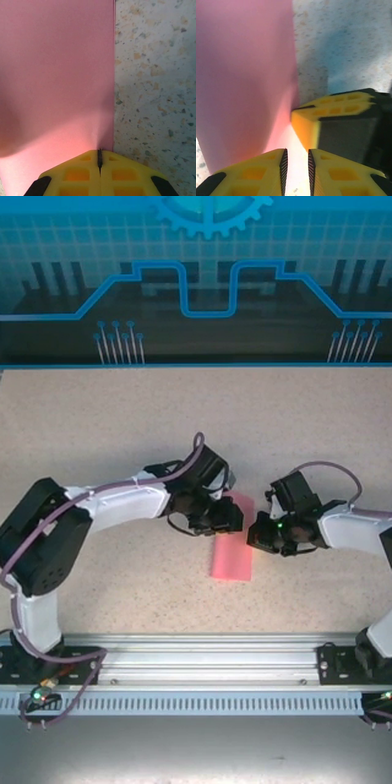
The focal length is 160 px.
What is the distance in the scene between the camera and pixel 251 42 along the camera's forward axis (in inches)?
4.09

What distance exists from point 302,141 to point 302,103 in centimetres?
3.5

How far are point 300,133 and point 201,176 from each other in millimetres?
77

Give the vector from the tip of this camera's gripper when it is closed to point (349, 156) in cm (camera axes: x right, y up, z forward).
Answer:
(3.5, -0.5, 1.3)

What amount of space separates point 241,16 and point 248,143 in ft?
0.30

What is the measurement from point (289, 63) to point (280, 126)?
5.4 centimetres

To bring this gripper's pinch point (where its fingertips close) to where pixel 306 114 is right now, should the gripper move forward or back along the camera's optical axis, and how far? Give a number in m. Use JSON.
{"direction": "forward", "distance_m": 0.028}

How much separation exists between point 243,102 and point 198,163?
5.0 centimetres

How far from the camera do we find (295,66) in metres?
0.13

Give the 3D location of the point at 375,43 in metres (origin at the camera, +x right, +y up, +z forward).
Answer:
(0.097, 0.064, 0.186)

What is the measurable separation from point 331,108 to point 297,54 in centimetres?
5.0

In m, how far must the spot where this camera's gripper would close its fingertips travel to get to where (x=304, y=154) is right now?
0.08

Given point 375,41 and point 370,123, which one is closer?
point 370,123

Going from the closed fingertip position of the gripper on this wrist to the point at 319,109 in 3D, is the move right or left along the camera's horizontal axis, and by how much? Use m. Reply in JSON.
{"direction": "right", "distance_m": 0.017}

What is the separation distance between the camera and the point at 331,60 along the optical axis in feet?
0.50

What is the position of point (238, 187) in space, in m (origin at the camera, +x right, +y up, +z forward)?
(-0.019, -0.032, 0.056)

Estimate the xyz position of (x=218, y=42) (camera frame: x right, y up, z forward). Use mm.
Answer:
(-45, 32, 93)

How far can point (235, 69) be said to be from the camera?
103mm

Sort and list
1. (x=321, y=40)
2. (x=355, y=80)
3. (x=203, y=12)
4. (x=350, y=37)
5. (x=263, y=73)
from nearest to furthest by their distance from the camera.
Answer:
(x=203, y=12) → (x=263, y=73) → (x=321, y=40) → (x=350, y=37) → (x=355, y=80)

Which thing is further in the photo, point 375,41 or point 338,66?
point 375,41

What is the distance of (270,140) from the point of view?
13.6cm

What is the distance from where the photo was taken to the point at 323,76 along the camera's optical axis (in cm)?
15.2

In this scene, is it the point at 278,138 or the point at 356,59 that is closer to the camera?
the point at 278,138

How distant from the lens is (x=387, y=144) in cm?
9.8

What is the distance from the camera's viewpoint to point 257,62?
110mm

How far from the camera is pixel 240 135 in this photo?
0.390ft

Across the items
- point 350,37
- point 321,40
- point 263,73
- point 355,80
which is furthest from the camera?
point 355,80
